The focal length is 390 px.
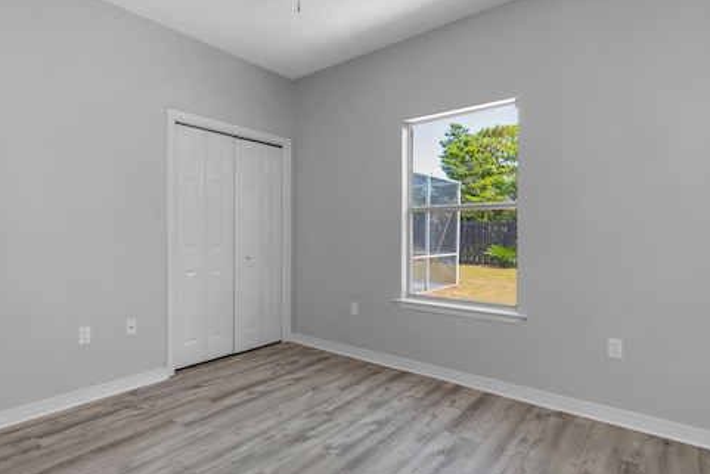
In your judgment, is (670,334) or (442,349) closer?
(670,334)

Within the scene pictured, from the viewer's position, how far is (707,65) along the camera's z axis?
2303 millimetres

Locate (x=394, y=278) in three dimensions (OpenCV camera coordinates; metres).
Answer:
(0.34, 0.37, 3.49)

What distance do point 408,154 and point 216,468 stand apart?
2.74 m

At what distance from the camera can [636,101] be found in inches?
97.6

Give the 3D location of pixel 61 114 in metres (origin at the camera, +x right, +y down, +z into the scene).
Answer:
(-1.97, -0.82, 2.48)

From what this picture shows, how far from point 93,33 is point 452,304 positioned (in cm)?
335

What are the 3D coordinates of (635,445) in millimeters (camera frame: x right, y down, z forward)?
(1530, 1147, 2276)

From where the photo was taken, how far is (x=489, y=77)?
299 centimetres

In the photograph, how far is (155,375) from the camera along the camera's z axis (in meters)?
2.97

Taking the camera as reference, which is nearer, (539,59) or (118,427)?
(118,427)

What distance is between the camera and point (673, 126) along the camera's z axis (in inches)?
93.9

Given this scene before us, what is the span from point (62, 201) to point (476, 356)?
313 centimetres

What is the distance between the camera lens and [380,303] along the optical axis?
357 centimetres

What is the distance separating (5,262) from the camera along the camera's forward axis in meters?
2.23

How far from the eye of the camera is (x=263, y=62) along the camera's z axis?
12.3ft

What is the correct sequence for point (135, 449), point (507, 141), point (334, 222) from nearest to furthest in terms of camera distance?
point (135, 449) → point (507, 141) → point (334, 222)

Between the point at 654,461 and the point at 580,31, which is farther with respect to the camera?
the point at 580,31

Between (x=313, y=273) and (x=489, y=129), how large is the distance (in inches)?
83.4

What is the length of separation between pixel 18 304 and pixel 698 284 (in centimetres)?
398

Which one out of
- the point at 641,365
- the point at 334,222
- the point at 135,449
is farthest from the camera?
the point at 334,222

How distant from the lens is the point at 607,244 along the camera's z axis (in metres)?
2.57

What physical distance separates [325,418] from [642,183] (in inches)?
94.0
